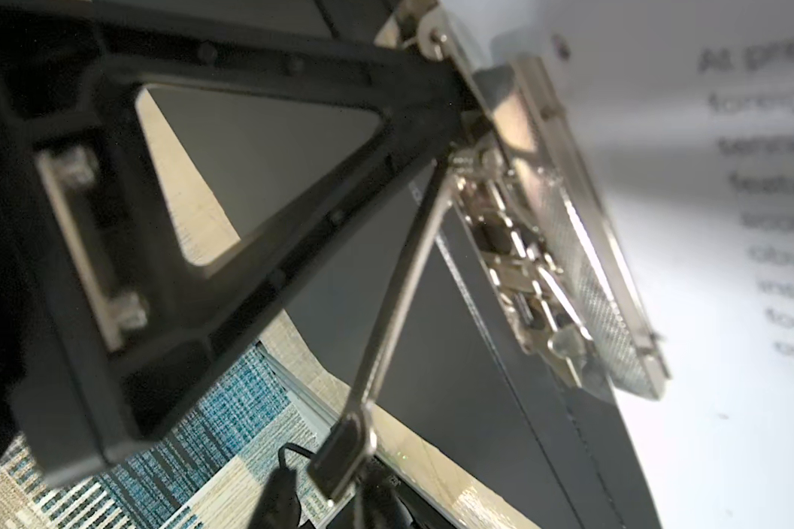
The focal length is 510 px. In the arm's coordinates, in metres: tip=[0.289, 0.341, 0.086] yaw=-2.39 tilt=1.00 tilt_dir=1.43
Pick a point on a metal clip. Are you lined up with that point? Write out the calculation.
Metal clip: pixel (550, 246)
Spot straight below the gripper: (529, 290)
Gap right in the image ≈ -0.003 m
Gap up in the image ≈ 0.014 m
Image right, in the arm's axes = (cos(yaw), sin(yaw)) = (cos(-2.39), sin(-2.39)) = (-0.731, -0.683)
Image up, in the arm's axes = (-sin(yaw), cos(yaw)) = (0.683, -0.731)
Move = gap right × image right + gap up × image up = -0.003 × (-0.731, -0.683) + 0.014 × (0.683, -0.731) = (0.012, -0.008) m
Goal = tip + move = (0.289, 0.341) + (0.012, -0.008) = (0.301, 0.333) m
Distance to move = √(0.012² + (-0.008)²) = 0.014 m
Lined up (within 0.02 m)? 0.014 < 0.02, so yes
